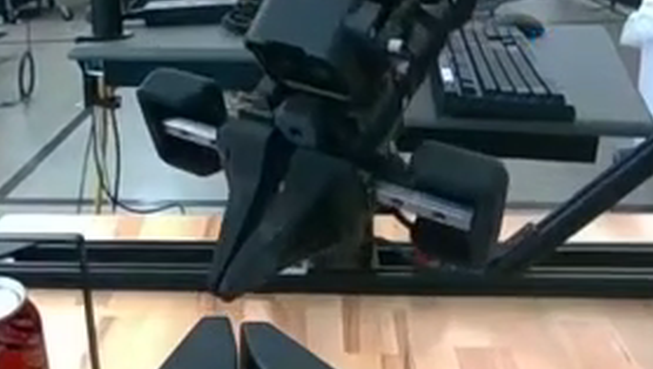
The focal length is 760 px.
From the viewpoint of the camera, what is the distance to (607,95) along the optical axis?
3.553 ft

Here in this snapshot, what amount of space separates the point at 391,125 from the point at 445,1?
7.1cm

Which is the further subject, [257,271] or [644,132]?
[644,132]

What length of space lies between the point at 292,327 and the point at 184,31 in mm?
653

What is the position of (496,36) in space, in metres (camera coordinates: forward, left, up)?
(1.305, -0.260, 0.234)

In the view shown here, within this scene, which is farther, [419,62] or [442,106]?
[442,106]

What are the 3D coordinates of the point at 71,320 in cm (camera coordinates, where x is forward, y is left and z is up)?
(65.9, 23.1, -12.4)

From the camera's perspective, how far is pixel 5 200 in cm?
295.3

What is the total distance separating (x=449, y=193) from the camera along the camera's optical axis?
34.1cm

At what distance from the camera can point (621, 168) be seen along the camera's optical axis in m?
0.69

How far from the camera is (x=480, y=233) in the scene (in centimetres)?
34.8

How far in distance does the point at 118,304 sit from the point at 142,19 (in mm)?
669

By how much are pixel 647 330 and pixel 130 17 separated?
891 millimetres

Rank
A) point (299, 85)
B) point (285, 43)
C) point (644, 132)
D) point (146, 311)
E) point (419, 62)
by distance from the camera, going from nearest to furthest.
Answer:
1. point (285, 43)
2. point (299, 85)
3. point (419, 62)
4. point (146, 311)
5. point (644, 132)

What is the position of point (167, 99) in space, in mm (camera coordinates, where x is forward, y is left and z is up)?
(388, 82, 44)

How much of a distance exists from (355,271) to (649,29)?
293.7 centimetres

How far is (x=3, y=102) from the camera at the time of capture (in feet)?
13.98

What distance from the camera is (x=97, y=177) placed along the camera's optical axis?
1343mm

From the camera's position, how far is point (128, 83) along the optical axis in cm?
111.5

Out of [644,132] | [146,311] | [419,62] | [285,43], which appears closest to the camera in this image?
[285,43]

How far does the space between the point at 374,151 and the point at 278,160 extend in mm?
45

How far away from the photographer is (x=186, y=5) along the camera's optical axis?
1.22m

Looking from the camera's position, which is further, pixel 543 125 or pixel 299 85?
pixel 543 125
